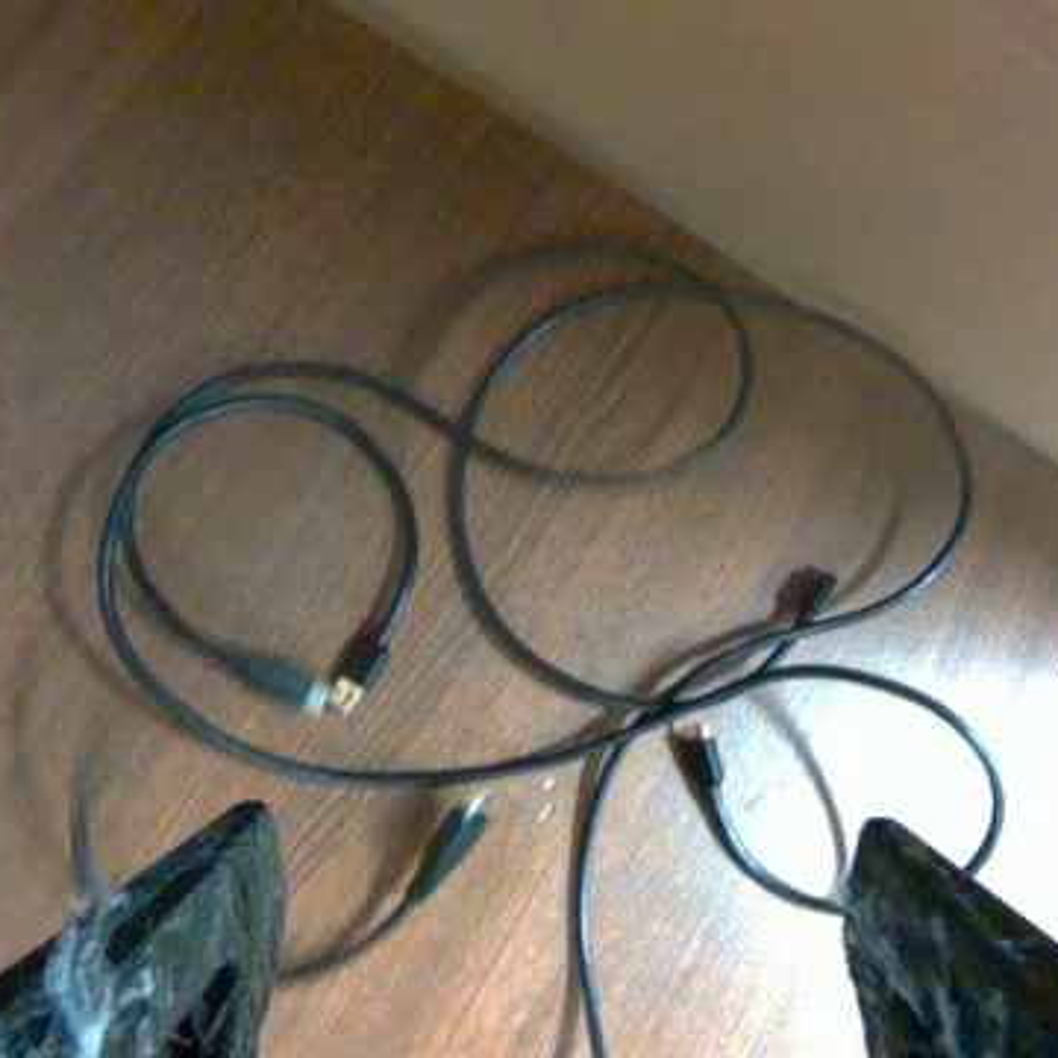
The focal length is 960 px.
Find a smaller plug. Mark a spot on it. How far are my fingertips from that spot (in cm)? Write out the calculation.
Where the fingertips would meet: pixel (568, 875), depth: about 9.5 cm
Smaller plug: pixel (465, 824), depth: about 40.5 cm
Ahead = object depth - fingertip depth = 40.5 - 9.5 = 31.0 cm
Right of the fingertips: about -4.4 cm
Down from the fingertips: about 9.2 cm
Total distance = sqrt(ahead^2 + right^2 + down^2) = sqrt(31.0^2 + (-4.4)^2 + 9.2^2) = 32.6 cm
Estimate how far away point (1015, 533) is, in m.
0.49
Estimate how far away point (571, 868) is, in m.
0.41
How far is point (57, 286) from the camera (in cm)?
42.3
